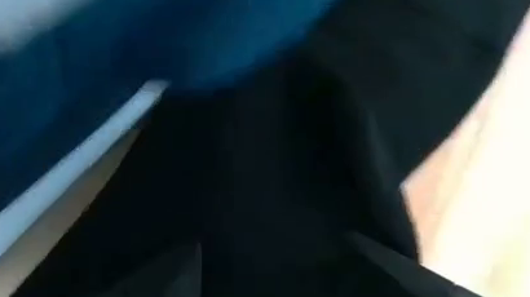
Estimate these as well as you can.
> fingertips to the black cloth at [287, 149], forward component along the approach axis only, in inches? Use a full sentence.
Depth-wise, along the approach, the black cloth at [287, 149] lies in front of the fingers by 2.1 in.
